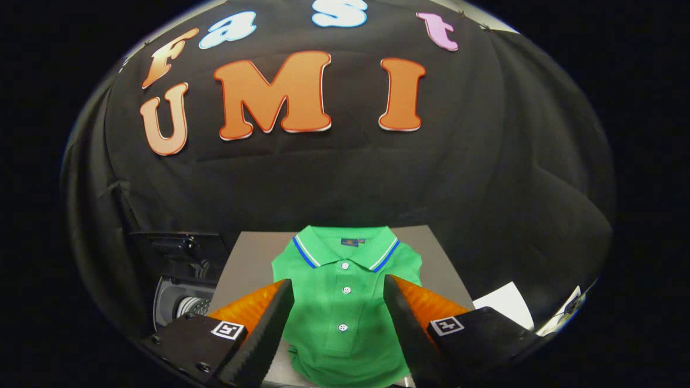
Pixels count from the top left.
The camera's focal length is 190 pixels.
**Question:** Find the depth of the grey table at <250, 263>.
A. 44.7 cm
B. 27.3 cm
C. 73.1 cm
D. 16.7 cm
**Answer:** B.

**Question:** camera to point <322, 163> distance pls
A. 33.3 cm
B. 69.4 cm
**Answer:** B.

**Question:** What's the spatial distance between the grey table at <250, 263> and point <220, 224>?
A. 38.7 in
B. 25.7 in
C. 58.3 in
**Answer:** B.

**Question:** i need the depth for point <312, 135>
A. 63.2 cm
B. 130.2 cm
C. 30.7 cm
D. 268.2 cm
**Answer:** A.

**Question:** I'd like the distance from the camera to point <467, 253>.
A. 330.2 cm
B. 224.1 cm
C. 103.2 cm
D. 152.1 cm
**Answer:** C.

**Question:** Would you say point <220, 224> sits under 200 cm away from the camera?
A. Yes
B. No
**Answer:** A.

